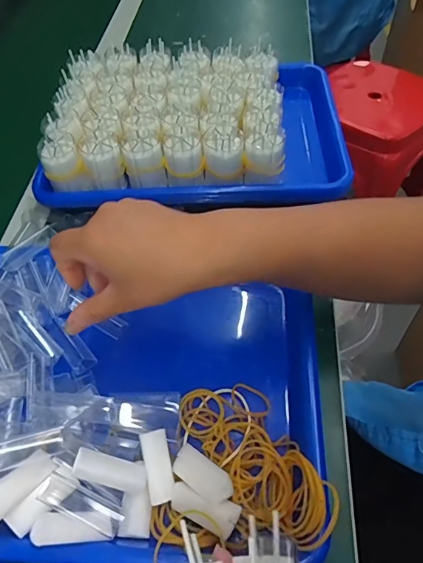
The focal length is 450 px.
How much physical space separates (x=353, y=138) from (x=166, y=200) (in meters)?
0.69

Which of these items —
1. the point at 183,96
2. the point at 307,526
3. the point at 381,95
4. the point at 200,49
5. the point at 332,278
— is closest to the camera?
the point at 307,526

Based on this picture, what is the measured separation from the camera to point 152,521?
0.952 ft

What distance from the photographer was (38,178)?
45.7cm

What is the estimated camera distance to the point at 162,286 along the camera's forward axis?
0.975ft

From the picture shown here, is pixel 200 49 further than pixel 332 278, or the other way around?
pixel 200 49

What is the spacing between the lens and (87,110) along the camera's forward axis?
0.47 m

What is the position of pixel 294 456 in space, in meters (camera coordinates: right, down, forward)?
(0.056, 0.117, 0.300)

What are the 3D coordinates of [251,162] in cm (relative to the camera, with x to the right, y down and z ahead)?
(4.0, -11.7, 43.9)

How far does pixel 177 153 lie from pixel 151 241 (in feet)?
0.56

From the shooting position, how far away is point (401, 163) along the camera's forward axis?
1.02 m

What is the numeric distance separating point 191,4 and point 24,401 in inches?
28.10

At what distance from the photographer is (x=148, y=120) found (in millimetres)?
458

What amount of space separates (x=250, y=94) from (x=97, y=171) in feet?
0.60

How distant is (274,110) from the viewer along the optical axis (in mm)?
458

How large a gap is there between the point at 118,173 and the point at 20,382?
229 millimetres

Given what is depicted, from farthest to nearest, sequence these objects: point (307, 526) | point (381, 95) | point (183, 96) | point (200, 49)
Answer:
point (381, 95) → point (200, 49) → point (183, 96) → point (307, 526)

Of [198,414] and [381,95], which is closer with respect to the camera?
[198,414]

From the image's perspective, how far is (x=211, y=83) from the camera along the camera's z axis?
0.49 m

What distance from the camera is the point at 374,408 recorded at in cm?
43.6

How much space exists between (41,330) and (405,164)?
0.93 meters

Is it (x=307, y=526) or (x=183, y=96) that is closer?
(x=307, y=526)

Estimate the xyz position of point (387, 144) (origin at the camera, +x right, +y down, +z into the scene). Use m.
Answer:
(0.386, -0.302, 0.983)
